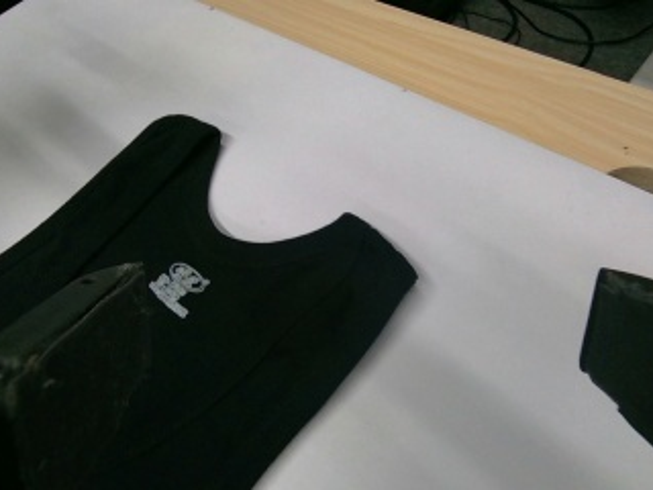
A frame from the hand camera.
The estimated distance from the collar near column 235, row 250 to the point at column 576, row 288 is 16.7cm.
The point at column 596, row 54 sits 122.3cm from the camera.
As for the point at column 458, row 145 and the point at column 613, row 350, the farther away is the point at column 458, row 145.
The point at column 21, row 131 lies at roughly 32.9cm from the camera.
In camera coordinates, the collar near column 235, row 250 has a depth of 23.8cm.
The additional distance from the camera to the point at column 7, row 209, beyond the point at column 445, row 229, is 6.0cm.
